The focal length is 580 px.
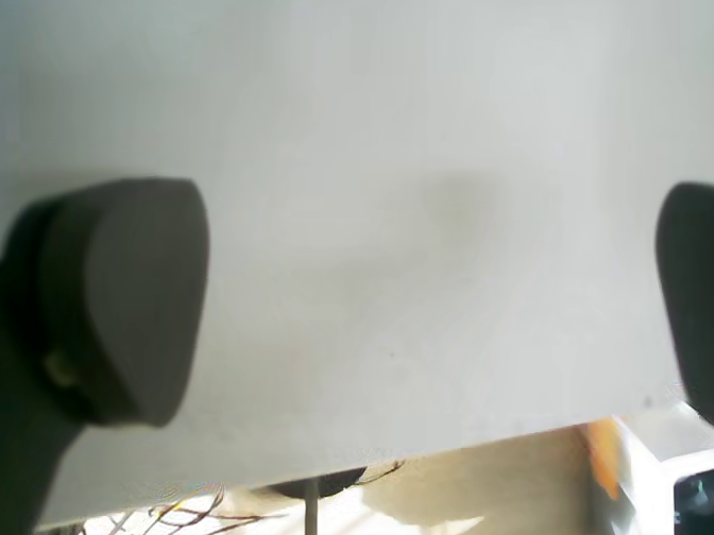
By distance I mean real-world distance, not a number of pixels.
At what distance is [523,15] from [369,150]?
53mm

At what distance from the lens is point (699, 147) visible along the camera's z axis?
159mm

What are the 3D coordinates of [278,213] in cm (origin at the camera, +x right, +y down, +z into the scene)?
(-2.0, -1.4, 15.6)

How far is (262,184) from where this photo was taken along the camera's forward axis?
0.153 meters

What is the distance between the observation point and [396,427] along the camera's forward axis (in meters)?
0.177

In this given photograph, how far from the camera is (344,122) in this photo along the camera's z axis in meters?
0.150

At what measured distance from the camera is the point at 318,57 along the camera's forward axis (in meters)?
0.145

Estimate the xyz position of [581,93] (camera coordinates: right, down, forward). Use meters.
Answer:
(0.062, -0.048, 0.152)

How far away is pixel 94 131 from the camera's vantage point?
0.147 m

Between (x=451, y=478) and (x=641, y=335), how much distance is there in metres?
1.019

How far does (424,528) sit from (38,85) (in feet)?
3.761

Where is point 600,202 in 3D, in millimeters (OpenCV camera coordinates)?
(71, -19, 162)

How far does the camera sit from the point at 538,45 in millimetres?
148

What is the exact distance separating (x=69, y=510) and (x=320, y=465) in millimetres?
71

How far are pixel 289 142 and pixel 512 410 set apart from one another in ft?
0.340

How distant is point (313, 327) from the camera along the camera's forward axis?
16.7 centimetres

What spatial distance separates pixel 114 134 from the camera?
14.7cm

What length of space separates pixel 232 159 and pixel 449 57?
0.201ft
